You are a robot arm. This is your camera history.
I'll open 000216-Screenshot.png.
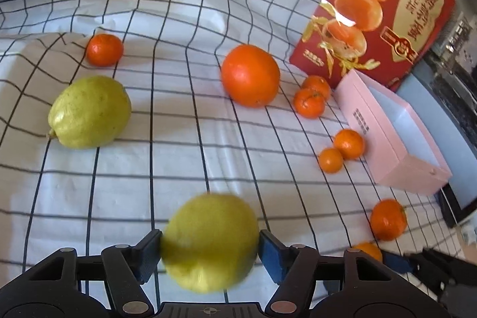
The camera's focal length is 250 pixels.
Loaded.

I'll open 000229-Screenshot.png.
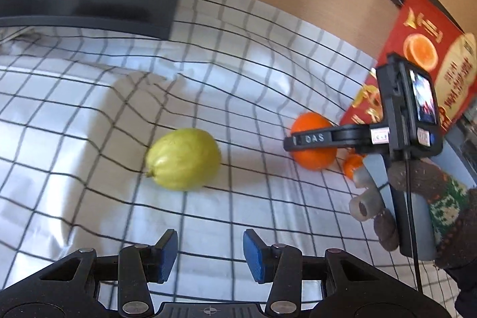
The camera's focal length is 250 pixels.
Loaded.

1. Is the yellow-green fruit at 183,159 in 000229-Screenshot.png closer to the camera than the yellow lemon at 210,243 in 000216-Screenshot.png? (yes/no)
no
